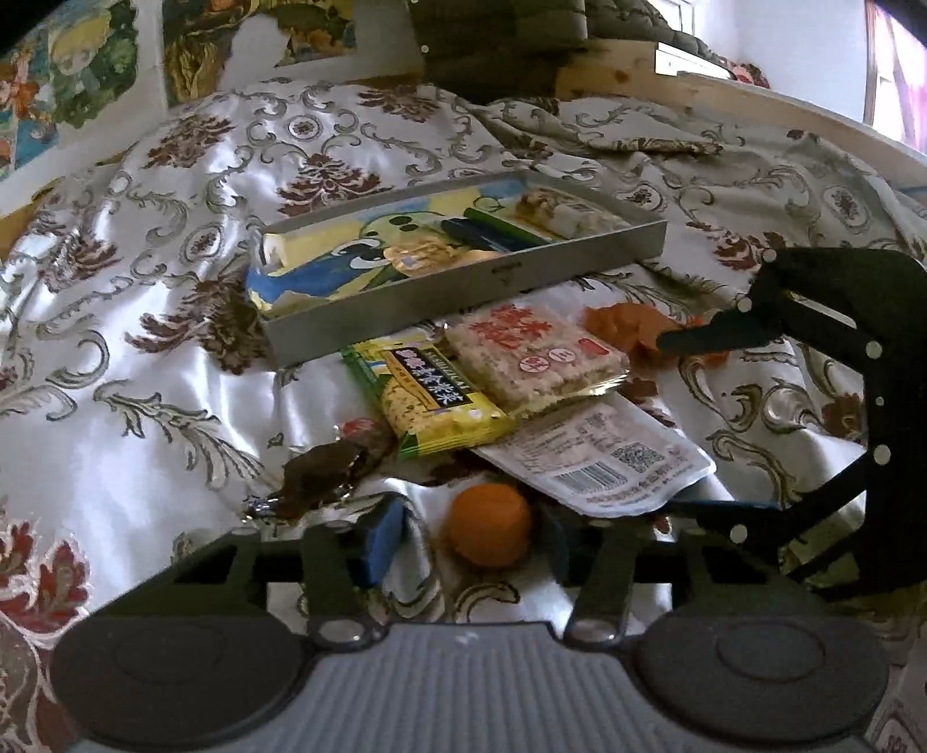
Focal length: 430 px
If the barcode were spun around to face directly toward the yellow snack pack, which side of the picture would it be facing, left or right?
[a] left [b] right
a
A speaker who always confuses left and right asks for 'the left one' of the yellow snack pack and the orange wrapper at pixel [626, 330] in this picture. Which do they actually want, the orange wrapper at pixel [626, 330] or the yellow snack pack?
[a] the yellow snack pack [b] the orange wrapper
b
To guard the brown foil wrapper at pixel [325, 474] against a sideways collision with the orange wrapper at pixel [626, 330], on which side of the brown foil wrapper at pixel [325, 474] should a bumper go, right or left?
[a] left [b] right
b
Sorting items by how far they are from the camera, farthest first, does the orange wrapper at pixel [626, 330] come after the brown foil wrapper at pixel [325, 474]?
[a] no [b] yes
a
